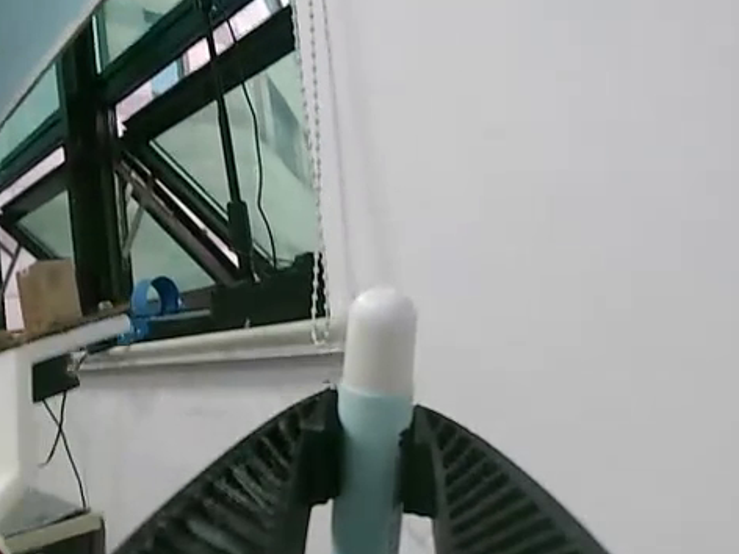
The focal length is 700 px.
(1) Is the distance from the camera to the white wall seen at <641, 208> greater than the distance to the point at <547, 421>? (Y/N)
Solution: N
(2) camera to the point at <36, 119> distance pls
Use millimeters.
Solution: 1919
(3) Between the point at <431, 246> and the white wall seen at <641, 208>, what's the distance? Use millimeters.
Solution: 190
(4) Where along the depth axis is the point at <573, 154>, counting from the camera? Use millimeters.
Solution: 480
(5) I want the one farther from the camera, the point at <431, 246> or the point at <717, 237>.
Solution: point at <431, 246>
(6) What's the camera depth reading for the point at <196, 32>? Use millimeters.
Solution: 1332
(7) Distance between the point at <36, 119> and the point at <41, 155> please
Use millimeters.
Solution: 93
